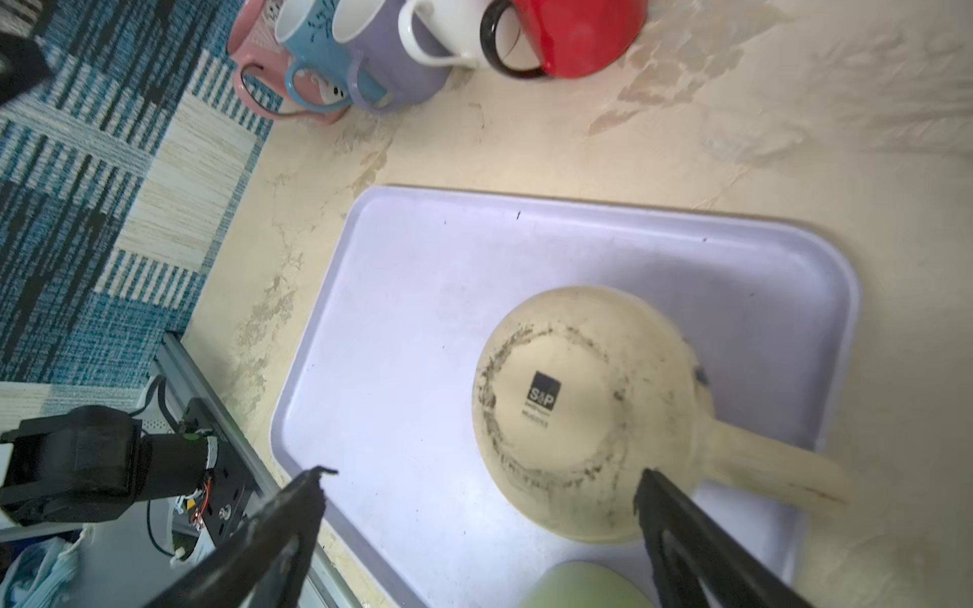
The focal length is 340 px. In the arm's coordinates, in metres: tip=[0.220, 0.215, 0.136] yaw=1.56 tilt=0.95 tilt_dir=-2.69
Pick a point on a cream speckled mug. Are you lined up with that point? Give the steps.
Cream speckled mug: at (569, 411)
Spot straight below the gripper: (526, 481)
Gap right in the image ≈ 0.018 m
Gap up in the image ≈ 0.021 m
Image right, in the arm's axes = (cos(yaw), sin(yaw)) = (cos(1.56), sin(1.56)) = (0.011, 1.000)
Image up, in the arm's axes = (-sin(yaw), cos(yaw)) = (-1.000, 0.011)
Move = gap right × image right + gap up × image up = 0.018 × (0.011, 1.000) + 0.021 × (-1.000, 0.011) = (-0.021, 0.018) m
New position = tip + move = (0.220, 0.215) + (-0.021, 0.018) = (0.199, 0.233) m
Distance to move = √((-0.021)² + 0.018²) = 0.028 m
Lined up (within 0.02 m)? 0.028 ≥ 0.02, so no
